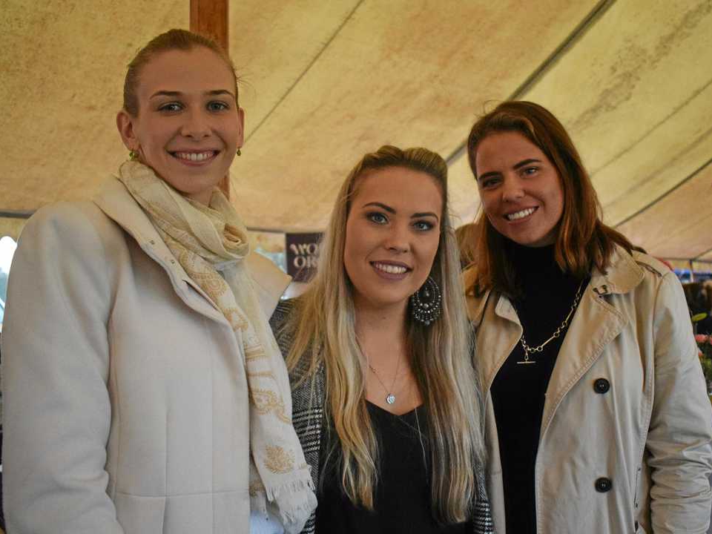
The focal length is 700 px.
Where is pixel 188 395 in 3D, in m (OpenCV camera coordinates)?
(-0.27, 0.21, 1.14)

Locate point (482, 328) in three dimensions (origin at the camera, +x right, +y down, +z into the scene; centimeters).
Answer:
(32, 16, 176)

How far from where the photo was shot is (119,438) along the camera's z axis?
1.10 m

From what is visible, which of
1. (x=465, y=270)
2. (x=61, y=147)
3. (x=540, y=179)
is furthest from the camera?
(x=61, y=147)

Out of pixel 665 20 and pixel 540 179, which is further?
pixel 665 20

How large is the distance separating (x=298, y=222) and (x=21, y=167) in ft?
7.48

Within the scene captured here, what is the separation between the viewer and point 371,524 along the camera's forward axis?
1.42 meters

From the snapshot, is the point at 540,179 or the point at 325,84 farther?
the point at 325,84

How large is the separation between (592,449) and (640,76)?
5.30m

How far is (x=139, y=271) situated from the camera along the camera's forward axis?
1.20 metres

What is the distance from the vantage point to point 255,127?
5057mm

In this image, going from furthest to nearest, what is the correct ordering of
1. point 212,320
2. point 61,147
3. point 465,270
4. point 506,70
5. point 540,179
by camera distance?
point 506,70
point 61,147
point 465,270
point 540,179
point 212,320

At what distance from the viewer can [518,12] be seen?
16.7 feet

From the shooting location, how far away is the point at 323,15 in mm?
4457

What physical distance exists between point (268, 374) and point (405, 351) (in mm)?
484

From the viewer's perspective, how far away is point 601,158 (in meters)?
6.91

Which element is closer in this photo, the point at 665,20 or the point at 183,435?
the point at 183,435

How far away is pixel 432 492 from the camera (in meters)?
1.47

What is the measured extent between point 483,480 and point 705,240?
9452 millimetres

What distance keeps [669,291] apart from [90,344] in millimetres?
1244

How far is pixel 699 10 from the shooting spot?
18.3 ft

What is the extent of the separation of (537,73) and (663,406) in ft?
15.2

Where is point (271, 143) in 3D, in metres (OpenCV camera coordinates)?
(-0.63, -0.92, 5.22)
